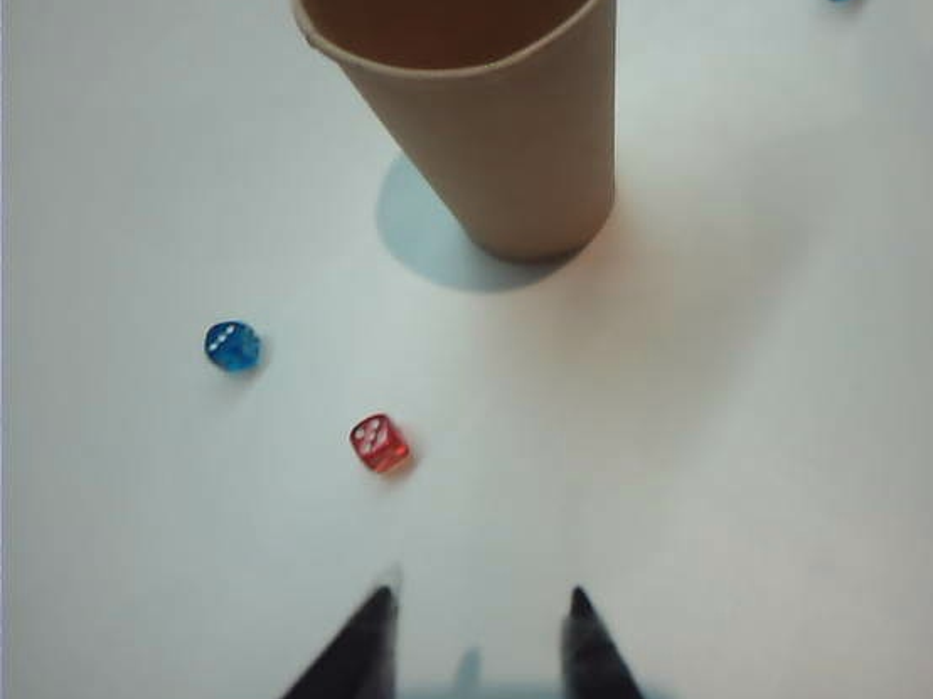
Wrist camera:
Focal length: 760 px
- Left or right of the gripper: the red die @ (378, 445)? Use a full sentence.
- Relative to my fingers, the red die @ (378, 445) is on my left.
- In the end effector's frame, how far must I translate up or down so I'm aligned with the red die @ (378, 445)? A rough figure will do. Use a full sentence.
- The TCP, moving up or down in the gripper's own frame to center on the red die @ (378, 445), needs to go 5 cm down.
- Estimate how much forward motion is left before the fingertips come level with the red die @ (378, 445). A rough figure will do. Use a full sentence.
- The approach-axis offset between the TCP and the red die @ (378, 445) is 10 cm.
